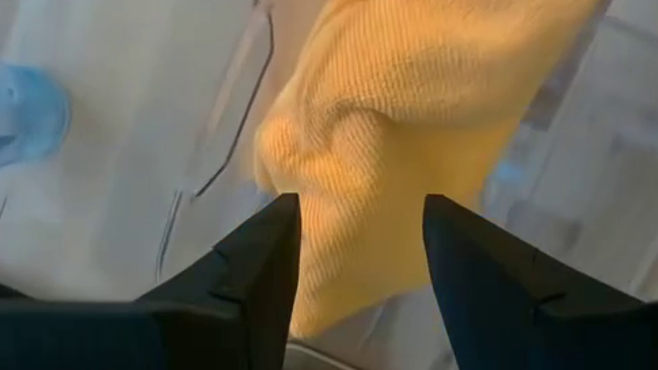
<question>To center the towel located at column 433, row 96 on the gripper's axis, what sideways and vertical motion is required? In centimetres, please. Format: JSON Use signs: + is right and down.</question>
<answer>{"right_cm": 2.8, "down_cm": -1.6}</answer>
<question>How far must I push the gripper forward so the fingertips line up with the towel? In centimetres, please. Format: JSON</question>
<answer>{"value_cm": 6.0}</answer>
